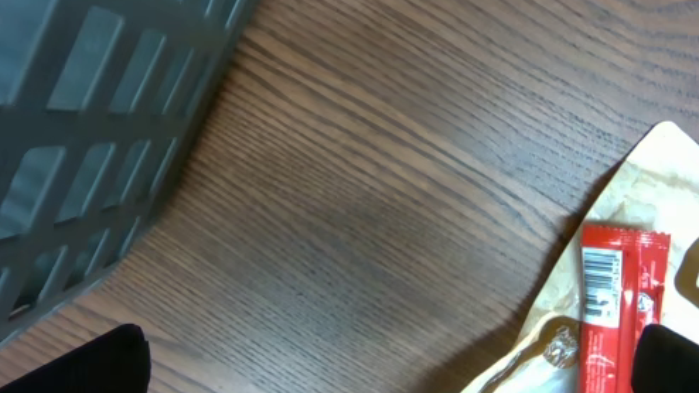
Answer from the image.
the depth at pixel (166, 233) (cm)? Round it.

It's 25cm away.

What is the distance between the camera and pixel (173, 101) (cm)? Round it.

19cm or so.

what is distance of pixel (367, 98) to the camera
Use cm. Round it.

The depth is 22cm.

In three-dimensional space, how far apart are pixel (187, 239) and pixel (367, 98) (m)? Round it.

Estimated: 0.12m.

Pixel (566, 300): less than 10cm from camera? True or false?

false

